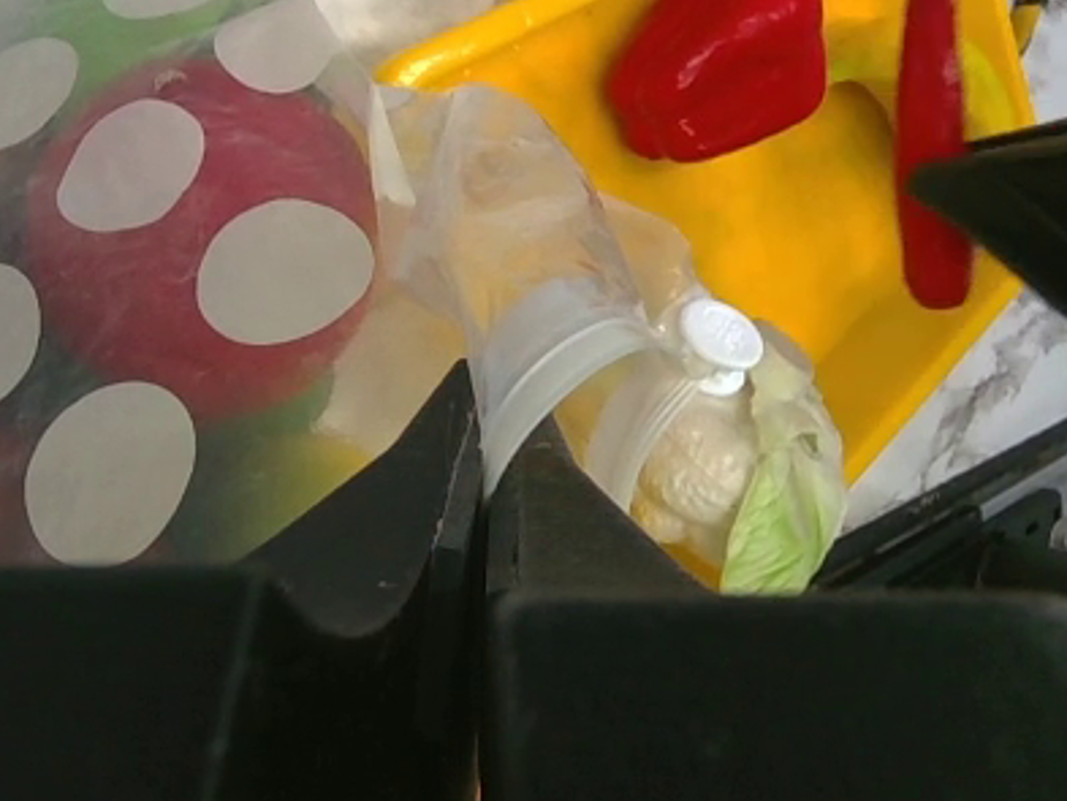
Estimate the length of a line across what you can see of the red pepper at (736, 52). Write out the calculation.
Real size ≈ 9.1 cm
Edge pixels: (613, 105), (820, 16)
Apparent size = sqrt((820 - 613)^2 + (105 - 16)^2) = 225 px
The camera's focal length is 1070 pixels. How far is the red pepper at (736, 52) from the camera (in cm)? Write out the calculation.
Depth = focal length * real size / apparent size = 1070 * 9.1 / 225 = 43.3 cm
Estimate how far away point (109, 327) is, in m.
0.178
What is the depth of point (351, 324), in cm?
17.2
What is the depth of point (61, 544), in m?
0.159
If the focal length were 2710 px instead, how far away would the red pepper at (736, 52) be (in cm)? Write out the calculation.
Depth = focal length * real size / apparent size = 2710 * 9.1 / 225 = 109.6 cm
